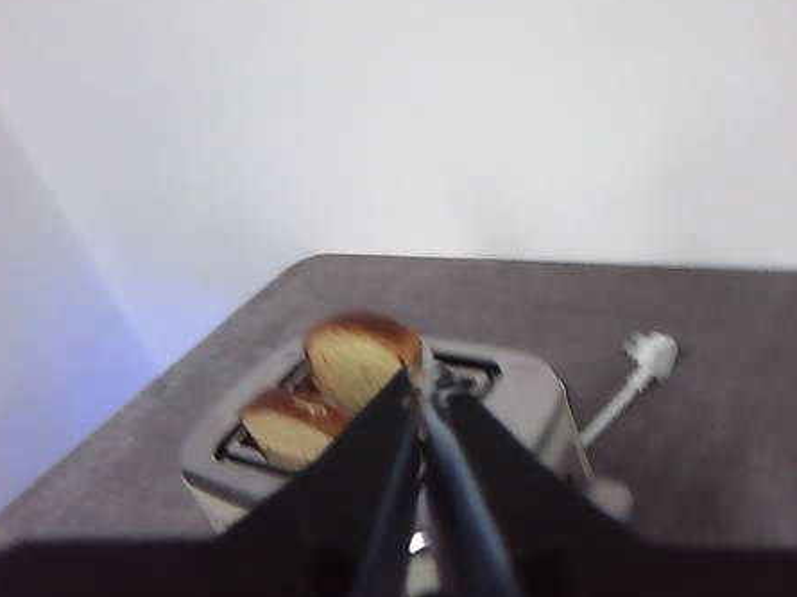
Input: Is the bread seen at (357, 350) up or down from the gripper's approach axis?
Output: Move the gripper down.
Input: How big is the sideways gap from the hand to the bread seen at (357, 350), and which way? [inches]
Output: From here, 1.7 inches to the left.
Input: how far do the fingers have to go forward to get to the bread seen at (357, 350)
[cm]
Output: 34.9 centimeters more.
